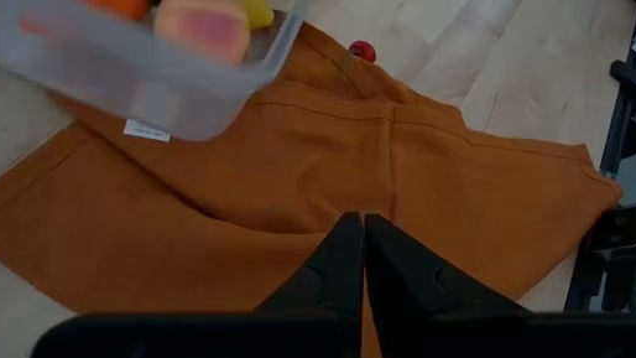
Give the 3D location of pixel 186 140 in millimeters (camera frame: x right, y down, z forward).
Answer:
(-79, -23, 243)

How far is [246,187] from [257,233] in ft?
0.10

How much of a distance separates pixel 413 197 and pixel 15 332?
0.773 feet

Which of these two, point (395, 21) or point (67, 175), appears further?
point (395, 21)

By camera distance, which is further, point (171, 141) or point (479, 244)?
point (479, 244)

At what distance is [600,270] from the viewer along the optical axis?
0.997 ft

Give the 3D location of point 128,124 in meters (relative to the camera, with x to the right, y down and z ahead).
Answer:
(-0.112, -0.032, 0.236)

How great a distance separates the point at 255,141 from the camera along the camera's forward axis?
25.4 centimetres

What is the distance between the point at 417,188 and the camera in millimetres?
285

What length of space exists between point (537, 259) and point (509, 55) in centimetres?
21.8

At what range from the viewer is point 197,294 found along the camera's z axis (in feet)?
0.71

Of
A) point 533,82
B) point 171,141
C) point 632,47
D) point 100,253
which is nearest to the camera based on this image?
point 100,253

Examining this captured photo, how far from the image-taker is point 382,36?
1.134 feet

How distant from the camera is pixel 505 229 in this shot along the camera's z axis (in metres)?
0.30

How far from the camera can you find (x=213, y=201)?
232 mm

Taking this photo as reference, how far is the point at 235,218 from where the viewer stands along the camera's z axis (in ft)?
0.76

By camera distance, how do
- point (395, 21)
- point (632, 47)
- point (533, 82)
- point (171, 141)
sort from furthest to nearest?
point (632, 47)
point (533, 82)
point (395, 21)
point (171, 141)

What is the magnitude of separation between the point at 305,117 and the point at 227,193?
0.08 metres

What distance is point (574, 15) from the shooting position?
471mm

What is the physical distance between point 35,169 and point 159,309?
0.10 m

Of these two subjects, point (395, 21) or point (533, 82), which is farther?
point (533, 82)

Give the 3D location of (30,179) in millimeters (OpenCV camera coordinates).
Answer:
(-153, 0, 214)

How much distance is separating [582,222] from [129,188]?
335 mm
